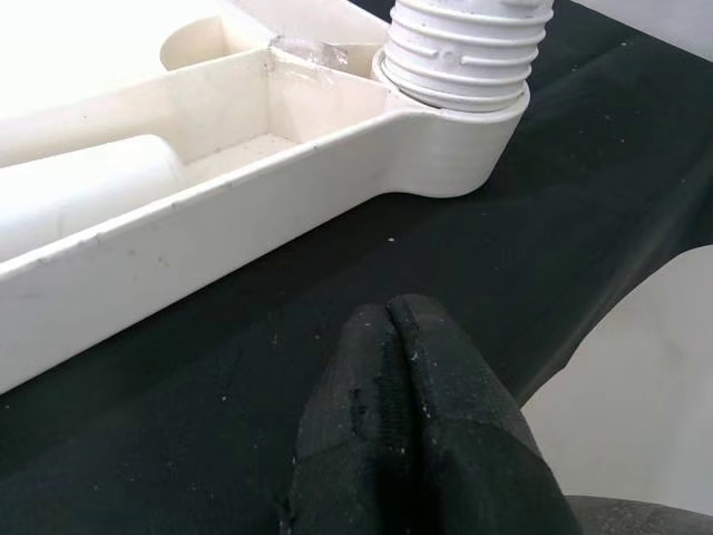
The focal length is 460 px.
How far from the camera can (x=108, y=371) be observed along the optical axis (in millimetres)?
138

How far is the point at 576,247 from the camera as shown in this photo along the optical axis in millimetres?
210

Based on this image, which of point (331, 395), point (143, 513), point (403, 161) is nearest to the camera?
point (331, 395)

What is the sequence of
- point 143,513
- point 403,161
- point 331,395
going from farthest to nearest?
point 403,161 → point 143,513 → point 331,395

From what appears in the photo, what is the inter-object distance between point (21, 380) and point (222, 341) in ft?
0.184

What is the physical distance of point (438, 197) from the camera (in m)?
0.214

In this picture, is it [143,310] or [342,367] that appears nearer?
[342,367]

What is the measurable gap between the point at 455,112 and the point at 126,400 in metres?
0.151

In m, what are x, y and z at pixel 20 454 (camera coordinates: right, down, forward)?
(-0.092, 0.050, 0.123)

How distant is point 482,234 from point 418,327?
139mm

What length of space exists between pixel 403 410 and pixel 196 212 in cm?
8.9

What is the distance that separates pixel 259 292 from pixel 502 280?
0.100m

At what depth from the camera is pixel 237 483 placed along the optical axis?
123 mm

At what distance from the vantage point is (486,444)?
0.056 metres

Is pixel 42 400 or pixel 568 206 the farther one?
pixel 568 206

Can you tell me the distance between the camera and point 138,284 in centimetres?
13.4

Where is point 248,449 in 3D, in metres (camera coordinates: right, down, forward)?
(-0.032, 0.051, 0.129)

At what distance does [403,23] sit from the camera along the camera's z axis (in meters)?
0.162

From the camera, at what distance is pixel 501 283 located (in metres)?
0.190

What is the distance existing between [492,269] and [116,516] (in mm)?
155

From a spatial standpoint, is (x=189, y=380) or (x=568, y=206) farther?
(x=568, y=206)

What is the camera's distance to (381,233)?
195 millimetres

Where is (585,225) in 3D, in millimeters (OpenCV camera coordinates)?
(109, -21, 221)
